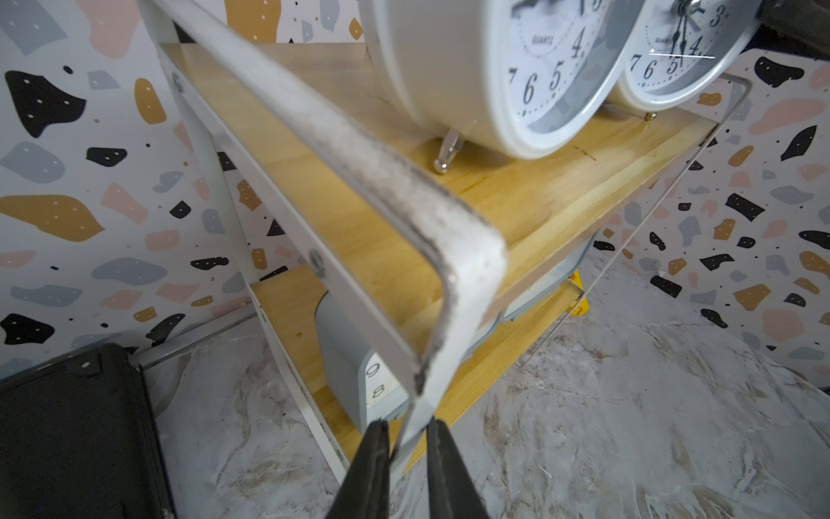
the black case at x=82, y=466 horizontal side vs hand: left
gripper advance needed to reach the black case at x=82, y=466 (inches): 3
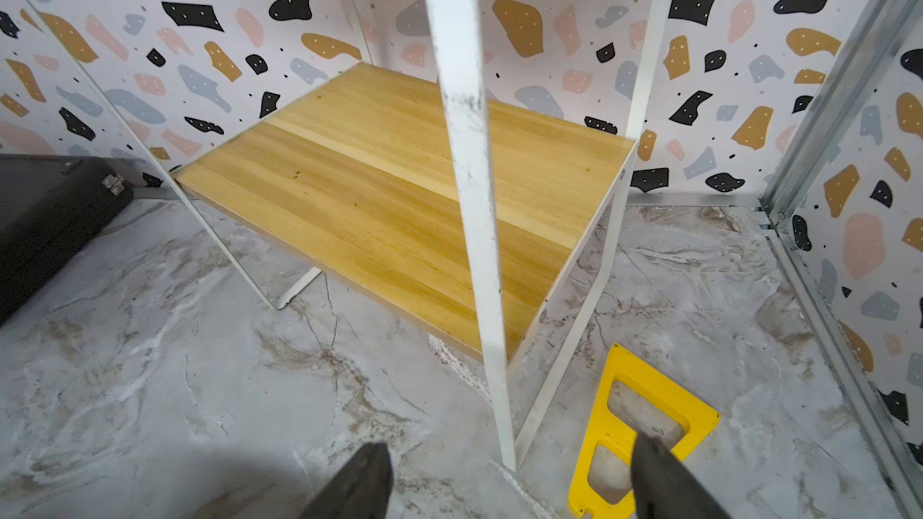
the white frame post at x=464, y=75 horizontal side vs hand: left
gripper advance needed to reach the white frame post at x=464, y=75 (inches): 1
